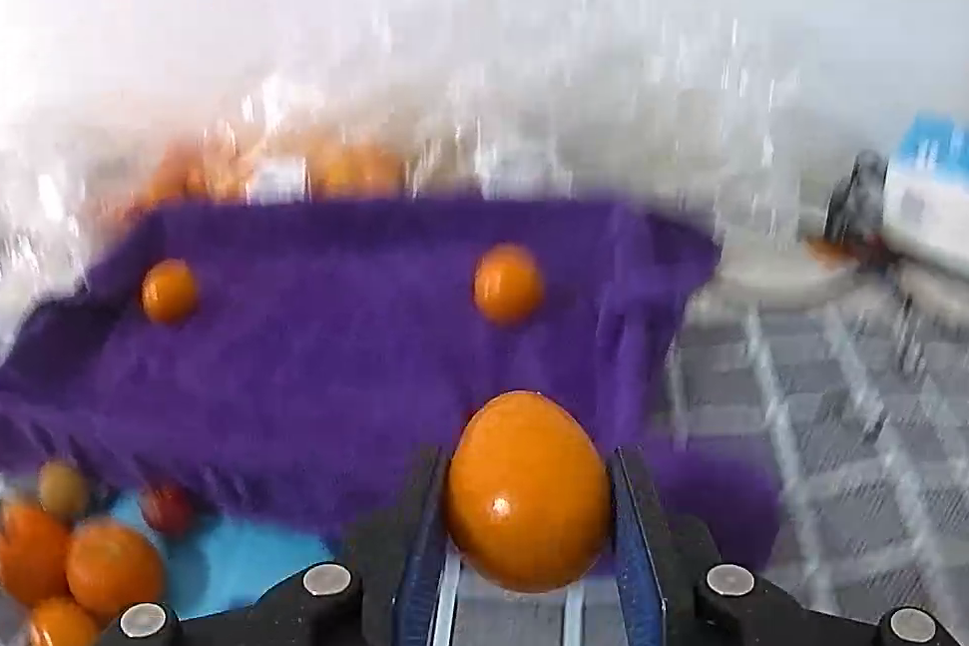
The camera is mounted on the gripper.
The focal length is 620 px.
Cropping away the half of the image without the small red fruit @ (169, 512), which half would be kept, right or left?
left
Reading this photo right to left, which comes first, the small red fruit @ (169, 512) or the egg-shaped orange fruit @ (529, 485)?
the egg-shaped orange fruit
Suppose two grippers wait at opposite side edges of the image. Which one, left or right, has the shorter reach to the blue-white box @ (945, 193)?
right
